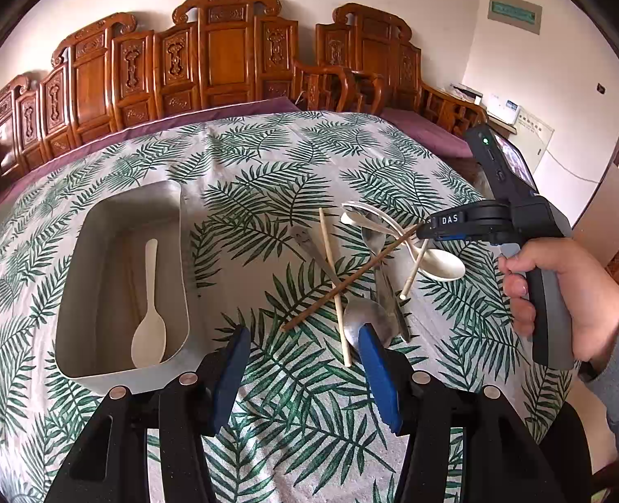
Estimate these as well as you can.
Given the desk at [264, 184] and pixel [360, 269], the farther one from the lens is the desk at [264, 184].
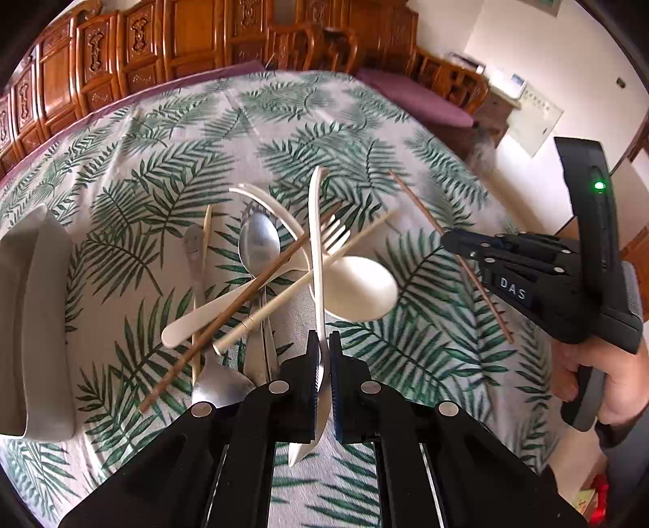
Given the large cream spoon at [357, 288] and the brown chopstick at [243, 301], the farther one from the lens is the large cream spoon.
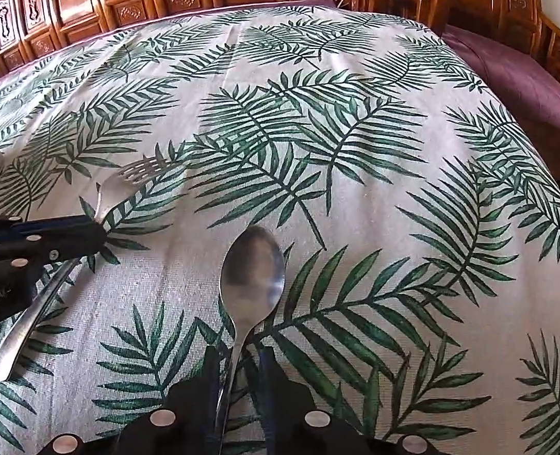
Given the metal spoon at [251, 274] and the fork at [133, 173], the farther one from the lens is the fork.
